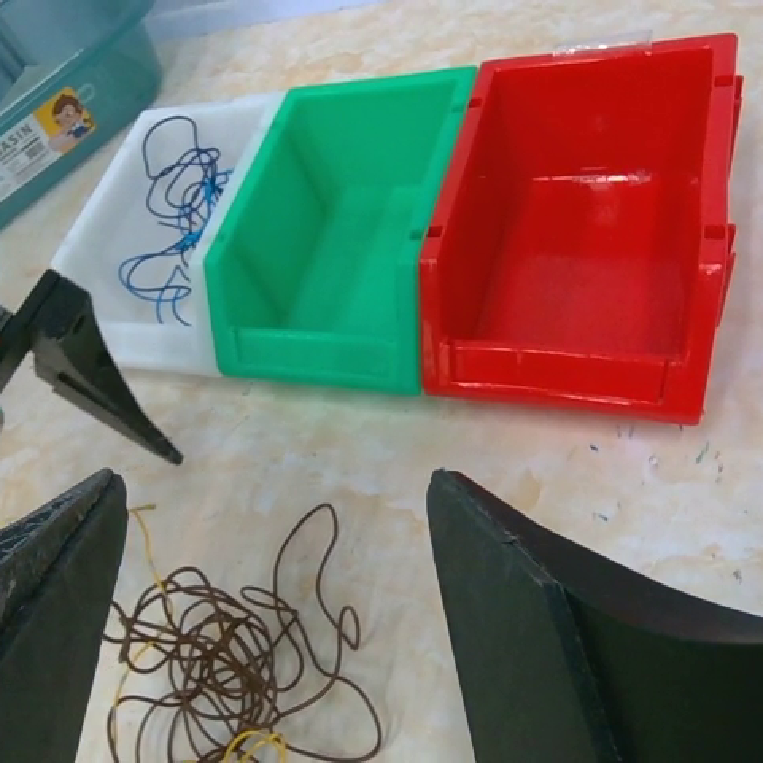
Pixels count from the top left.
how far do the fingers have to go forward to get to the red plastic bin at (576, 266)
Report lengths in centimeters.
about 21cm
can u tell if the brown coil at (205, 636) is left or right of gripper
left
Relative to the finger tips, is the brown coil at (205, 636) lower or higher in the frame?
lower
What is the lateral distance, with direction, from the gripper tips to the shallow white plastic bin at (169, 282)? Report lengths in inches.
left by 3in
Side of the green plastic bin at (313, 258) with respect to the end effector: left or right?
right
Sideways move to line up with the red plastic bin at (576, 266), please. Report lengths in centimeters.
right by 16cm
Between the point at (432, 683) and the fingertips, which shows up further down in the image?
the point at (432, 683)
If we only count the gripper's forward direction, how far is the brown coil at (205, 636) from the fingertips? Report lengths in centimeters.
about 5cm
